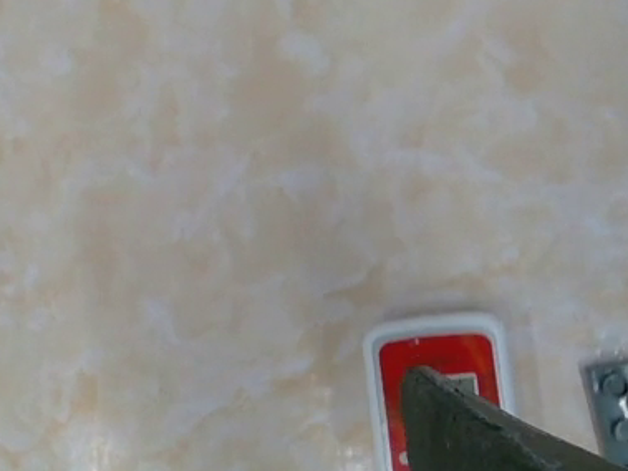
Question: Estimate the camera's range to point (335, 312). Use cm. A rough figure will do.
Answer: Somewhere near 31 cm.

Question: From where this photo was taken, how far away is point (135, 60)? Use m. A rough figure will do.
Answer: About 0.35 m from the camera.

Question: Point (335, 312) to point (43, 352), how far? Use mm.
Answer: They're about 146 mm apart.

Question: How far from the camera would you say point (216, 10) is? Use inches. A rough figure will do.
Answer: The depth is 13 in.

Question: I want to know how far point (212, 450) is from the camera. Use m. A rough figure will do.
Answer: About 0.31 m.

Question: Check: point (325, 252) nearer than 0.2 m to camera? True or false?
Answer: false

